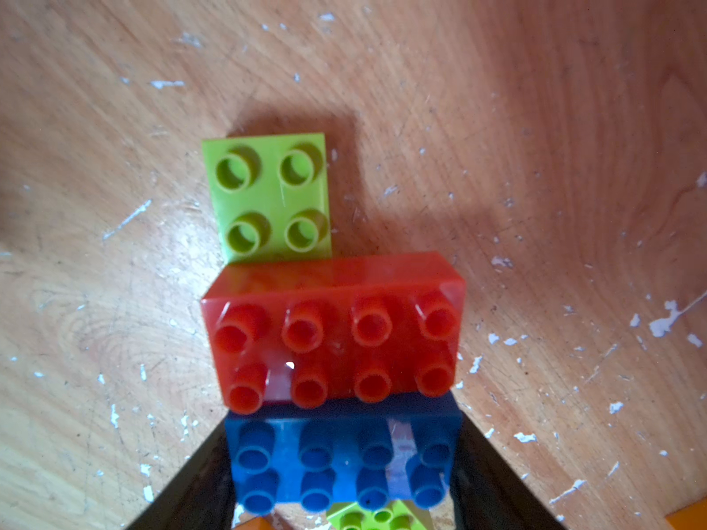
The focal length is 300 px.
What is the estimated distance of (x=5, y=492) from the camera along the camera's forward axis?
0.14m

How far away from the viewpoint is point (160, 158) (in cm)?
9.2

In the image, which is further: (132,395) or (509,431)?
(509,431)

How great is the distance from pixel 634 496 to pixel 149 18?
0.992 ft

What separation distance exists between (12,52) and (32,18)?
1.1 cm

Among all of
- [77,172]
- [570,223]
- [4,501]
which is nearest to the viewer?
[77,172]

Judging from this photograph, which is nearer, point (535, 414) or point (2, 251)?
point (2, 251)

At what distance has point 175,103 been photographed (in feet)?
0.28

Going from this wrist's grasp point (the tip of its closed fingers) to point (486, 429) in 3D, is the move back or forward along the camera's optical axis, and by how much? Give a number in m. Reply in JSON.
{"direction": "forward", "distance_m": 0.051}

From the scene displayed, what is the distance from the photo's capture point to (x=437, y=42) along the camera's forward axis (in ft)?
0.29

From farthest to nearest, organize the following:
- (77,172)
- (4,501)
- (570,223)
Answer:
(4,501) > (570,223) > (77,172)

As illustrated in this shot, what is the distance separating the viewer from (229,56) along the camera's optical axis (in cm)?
8.4

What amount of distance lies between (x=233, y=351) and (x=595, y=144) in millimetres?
130

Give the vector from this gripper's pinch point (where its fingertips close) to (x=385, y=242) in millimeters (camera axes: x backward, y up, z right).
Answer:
(-12, 56, 13)

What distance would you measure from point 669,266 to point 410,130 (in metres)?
0.12

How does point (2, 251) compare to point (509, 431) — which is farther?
point (509, 431)

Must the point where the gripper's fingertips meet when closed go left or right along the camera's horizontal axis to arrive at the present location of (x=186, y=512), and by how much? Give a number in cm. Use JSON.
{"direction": "left", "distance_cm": 3.1}

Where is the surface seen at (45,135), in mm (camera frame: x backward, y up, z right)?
(-87, 37, -93)

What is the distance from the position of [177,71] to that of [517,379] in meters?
0.17

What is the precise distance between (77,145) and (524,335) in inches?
6.85

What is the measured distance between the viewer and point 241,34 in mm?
82

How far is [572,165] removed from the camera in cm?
10.5

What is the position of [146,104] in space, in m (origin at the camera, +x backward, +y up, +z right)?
(-0.086, 0.045, -0.062)

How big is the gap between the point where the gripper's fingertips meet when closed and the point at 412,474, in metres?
0.02

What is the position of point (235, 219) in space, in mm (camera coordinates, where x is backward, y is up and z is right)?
(-81, 12, -33)

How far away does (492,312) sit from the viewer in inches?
4.85

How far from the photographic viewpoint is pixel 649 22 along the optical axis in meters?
0.09
